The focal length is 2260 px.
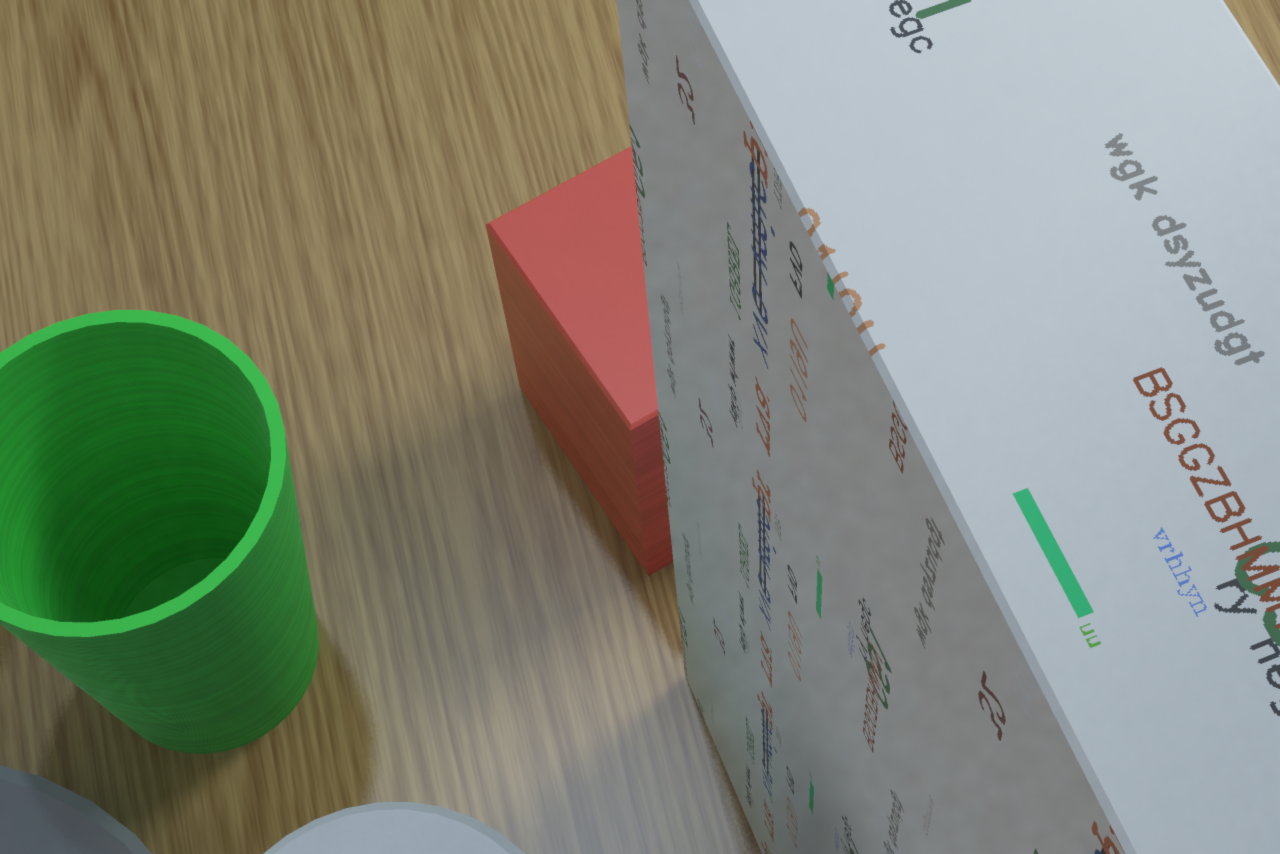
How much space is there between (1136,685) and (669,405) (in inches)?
7.29

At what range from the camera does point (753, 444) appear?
33.3cm

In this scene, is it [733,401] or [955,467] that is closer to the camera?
[955,467]

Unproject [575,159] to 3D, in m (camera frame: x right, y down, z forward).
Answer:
(-0.017, -0.072, 0.605)

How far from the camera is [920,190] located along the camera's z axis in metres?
0.253

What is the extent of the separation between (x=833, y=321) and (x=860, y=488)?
2.7 cm

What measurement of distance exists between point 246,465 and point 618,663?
0.329 feet

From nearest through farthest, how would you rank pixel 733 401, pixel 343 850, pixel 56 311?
pixel 733 401 < pixel 343 850 < pixel 56 311

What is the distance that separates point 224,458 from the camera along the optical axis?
1.674 feet

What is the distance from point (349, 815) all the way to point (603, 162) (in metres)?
0.189

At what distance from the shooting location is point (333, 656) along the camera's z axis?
1.776ft

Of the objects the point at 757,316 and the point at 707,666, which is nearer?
the point at 757,316

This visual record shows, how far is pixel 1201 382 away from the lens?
9.43 inches

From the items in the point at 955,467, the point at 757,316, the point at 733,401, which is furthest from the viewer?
the point at 733,401

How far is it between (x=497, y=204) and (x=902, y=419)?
370mm

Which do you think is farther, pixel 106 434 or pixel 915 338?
pixel 106 434

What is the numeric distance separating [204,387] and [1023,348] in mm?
279

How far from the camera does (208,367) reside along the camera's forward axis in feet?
1.570

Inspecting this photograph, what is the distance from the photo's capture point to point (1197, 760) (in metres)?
0.220

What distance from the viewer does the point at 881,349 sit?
0.799 feet

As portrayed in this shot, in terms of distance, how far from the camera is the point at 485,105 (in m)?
0.615

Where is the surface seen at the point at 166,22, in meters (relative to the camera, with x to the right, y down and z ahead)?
(-0.133, -0.114, 0.634)

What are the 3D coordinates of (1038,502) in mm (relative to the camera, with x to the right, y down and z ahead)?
(41, 8, 234)
